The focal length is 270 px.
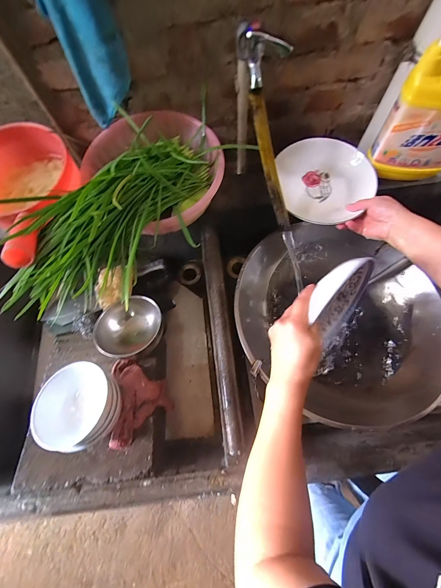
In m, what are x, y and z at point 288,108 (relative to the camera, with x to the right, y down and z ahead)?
(0.153, -0.417, 0.597)

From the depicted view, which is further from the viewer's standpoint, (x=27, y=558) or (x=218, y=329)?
(x=27, y=558)

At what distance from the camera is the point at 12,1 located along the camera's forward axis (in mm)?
387

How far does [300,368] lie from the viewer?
0.323m

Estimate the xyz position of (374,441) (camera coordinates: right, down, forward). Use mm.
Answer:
(231, 221, 396)

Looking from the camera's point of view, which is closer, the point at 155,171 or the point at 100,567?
the point at 155,171

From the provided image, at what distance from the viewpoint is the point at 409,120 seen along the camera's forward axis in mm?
444

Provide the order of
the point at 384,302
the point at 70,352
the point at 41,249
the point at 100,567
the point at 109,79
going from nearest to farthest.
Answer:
1. the point at 41,249
2. the point at 109,79
3. the point at 70,352
4. the point at 384,302
5. the point at 100,567

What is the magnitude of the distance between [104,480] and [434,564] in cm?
39.0

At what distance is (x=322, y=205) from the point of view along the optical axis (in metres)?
0.535

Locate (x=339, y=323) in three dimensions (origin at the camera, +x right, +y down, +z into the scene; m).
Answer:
(0.226, 0.057, 0.502)

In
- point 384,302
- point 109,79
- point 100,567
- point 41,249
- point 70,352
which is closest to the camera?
point 41,249

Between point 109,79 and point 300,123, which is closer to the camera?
point 109,79

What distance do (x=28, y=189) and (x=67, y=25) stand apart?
27.8 centimetres

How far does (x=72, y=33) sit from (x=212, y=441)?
2.398ft

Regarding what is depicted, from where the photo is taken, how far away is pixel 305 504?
10.74 inches

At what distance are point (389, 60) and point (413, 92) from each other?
0.703ft

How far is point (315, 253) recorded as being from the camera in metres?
0.617

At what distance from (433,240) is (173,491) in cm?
52.5

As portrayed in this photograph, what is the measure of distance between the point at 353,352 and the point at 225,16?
2.099 ft

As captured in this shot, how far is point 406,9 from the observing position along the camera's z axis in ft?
1.590

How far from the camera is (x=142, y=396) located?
16.61 inches

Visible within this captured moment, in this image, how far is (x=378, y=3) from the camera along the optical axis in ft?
1.561
